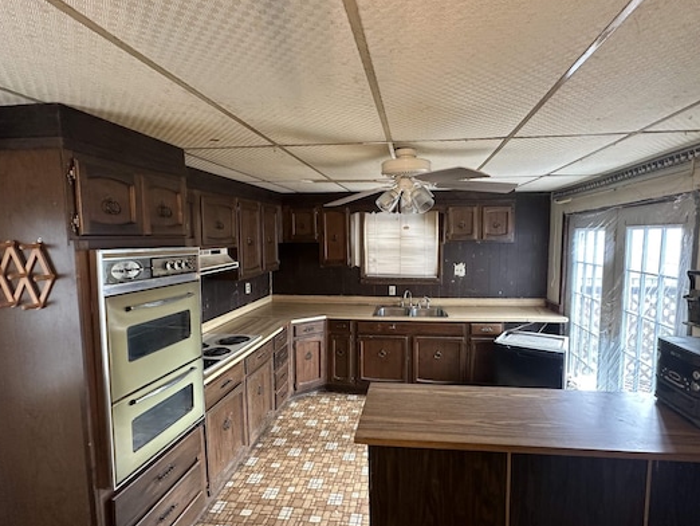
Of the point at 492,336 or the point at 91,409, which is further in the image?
the point at 492,336

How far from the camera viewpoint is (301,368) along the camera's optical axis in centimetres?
392

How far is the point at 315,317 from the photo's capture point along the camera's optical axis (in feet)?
13.0

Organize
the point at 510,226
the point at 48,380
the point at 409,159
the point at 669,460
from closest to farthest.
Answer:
the point at 669,460 → the point at 48,380 → the point at 409,159 → the point at 510,226

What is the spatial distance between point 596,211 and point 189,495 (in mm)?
3542

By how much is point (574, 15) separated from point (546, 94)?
0.49 metres

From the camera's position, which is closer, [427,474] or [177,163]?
[427,474]

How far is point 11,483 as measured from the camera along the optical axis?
65.3 inches

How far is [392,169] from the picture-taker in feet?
6.73

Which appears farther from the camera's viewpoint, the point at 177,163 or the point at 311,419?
the point at 311,419

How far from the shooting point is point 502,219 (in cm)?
399

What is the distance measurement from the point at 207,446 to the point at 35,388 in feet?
3.50

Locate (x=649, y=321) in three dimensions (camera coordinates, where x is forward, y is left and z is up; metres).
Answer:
(2.27, -1.96, -0.38)

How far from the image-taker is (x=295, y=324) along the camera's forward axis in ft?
12.6

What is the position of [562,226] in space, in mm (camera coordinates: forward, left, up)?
(3686, -2203, 378)

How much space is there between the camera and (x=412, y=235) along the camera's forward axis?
4374 millimetres

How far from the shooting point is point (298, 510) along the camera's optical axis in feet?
7.78

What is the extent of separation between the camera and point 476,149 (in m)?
2.03

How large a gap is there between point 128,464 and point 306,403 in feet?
7.50

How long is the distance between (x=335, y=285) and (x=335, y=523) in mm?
2677

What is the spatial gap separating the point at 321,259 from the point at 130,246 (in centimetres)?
270

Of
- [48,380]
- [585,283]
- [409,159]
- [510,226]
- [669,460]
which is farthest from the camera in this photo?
[510,226]

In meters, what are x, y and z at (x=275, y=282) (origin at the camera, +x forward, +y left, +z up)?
(4.71, 0.90, -0.25)
